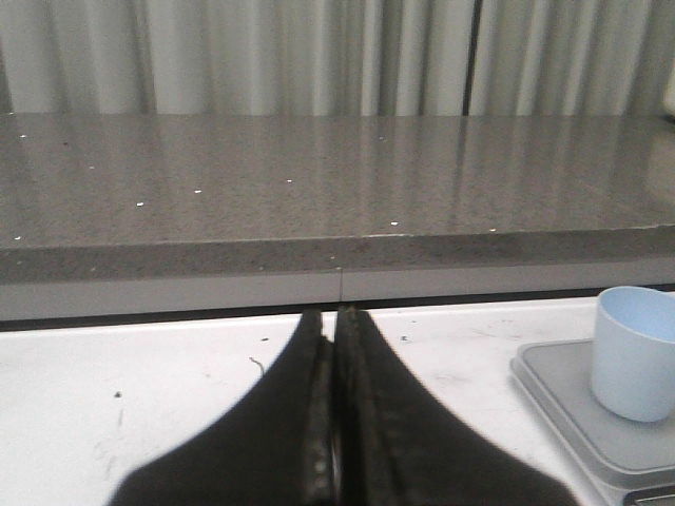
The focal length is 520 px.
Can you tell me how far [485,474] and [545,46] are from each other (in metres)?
1.281

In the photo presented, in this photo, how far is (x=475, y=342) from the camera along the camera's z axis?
1.803 ft

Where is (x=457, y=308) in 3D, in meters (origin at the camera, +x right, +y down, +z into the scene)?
(0.140, 0.093, 0.611)

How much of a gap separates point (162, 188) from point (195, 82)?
1.698ft

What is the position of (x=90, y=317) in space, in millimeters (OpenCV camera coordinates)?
(-269, 96, 565)

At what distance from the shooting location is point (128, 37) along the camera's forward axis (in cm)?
106.9

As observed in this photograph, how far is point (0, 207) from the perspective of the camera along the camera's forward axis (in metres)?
0.602

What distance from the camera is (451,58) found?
1.153 metres

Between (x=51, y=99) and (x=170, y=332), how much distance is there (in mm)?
785

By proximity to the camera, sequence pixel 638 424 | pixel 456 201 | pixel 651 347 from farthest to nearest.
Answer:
1. pixel 456 201
2. pixel 638 424
3. pixel 651 347

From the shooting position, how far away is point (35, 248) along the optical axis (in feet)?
1.677

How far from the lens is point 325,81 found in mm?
1132

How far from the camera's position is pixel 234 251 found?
1.790ft

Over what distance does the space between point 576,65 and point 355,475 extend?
132.2 cm

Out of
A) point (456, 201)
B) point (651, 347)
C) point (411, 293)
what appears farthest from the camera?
point (456, 201)

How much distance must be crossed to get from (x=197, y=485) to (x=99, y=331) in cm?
54.9

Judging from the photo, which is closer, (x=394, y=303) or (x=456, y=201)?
(x=394, y=303)

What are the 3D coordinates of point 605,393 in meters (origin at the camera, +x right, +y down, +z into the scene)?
(0.206, 0.126, 0.401)

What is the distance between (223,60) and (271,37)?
0.397 ft

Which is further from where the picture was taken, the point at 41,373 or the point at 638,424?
the point at 41,373

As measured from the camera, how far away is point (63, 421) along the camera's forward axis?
43.2 centimetres

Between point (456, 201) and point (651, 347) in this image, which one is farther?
point (456, 201)

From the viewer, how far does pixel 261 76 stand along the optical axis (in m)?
1.108
